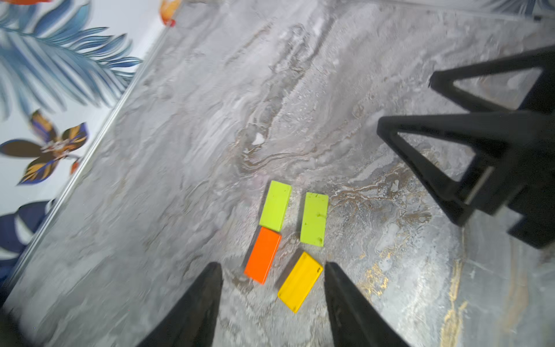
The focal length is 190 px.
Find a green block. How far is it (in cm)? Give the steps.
Position in the image: (315, 214)
Edges: (303, 218), (325, 220)
Size in pixels = sqrt((325 - 303)^2 + (220 - 218)^2) = 22 px
True size ≈ 2.9 cm
Depth = focal length * true size / size in pixels = 190 * 2.9 / 22 = 25.0 cm
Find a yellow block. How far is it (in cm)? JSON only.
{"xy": [293, 292], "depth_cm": 23.4}
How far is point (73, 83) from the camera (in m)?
0.356
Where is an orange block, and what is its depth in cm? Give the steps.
Position in the image: (266, 243)
Edges: (252, 251), (273, 259)
Size in pixels = sqrt((273 - 252)^2 + (259 - 251)^2) = 22 px
True size ≈ 2.9 cm
Depth = focal length * true size / size in pixels = 190 * 2.9 / 22 = 25.0 cm
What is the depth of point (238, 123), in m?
0.325
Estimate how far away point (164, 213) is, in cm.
31.1
